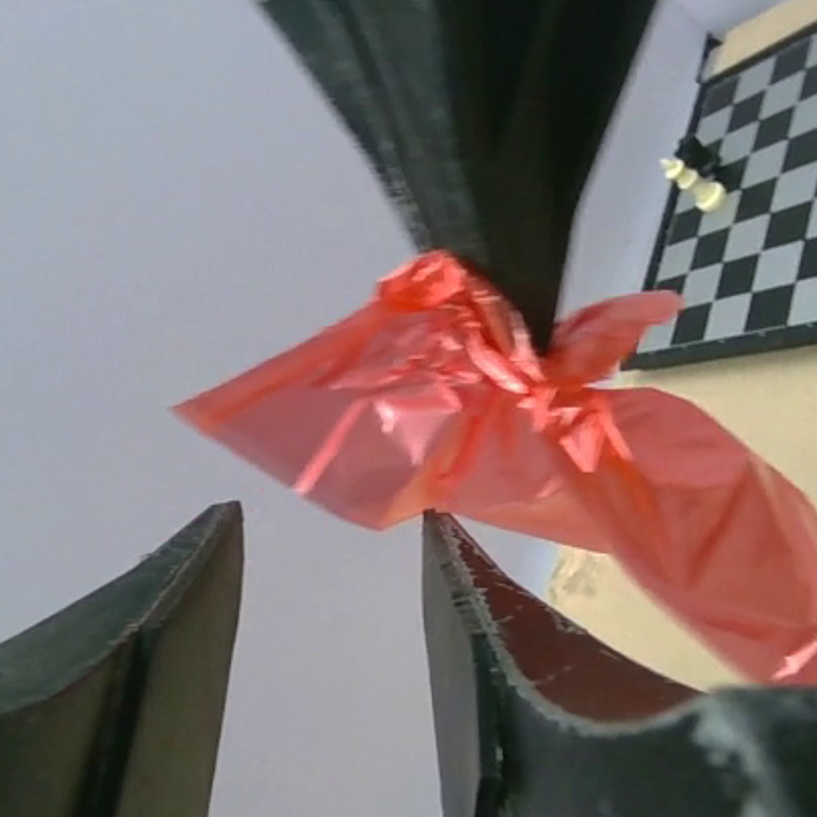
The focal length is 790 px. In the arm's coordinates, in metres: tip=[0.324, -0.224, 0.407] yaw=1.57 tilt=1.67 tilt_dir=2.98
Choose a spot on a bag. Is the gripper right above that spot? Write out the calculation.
Bag: pixel (483, 432)
Going straight down, the gripper lands at: (330, 528)
Error right in the picture ≈ 0.028 m
Error up in the picture ≈ 0.010 m
Picture right, in the arm's axes = (cos(yaw), sin(yaw)) = (cos(1.57), sin(1.57)) = (0.001, 1.000)
Picture up, in the arm's axes = (-sin(yaw), cos(yaw)) = (-1.000, 0.001)
Move = error right × picture right + error up × picture up = 0.028 × (0.001, 1.000) + 0.010 × (-1.000, 0.001) = (-0.010, 0.028) m
Target = tip + move = (0.324, -0.224) + (-0.010, 0.028) = (0.314, -0.196) m
Distance to move = √((-0.010)² + 0.028²) = 0.030 m
Lined up (within 0.02 m)? 0.030 ≥ 0.02, so no
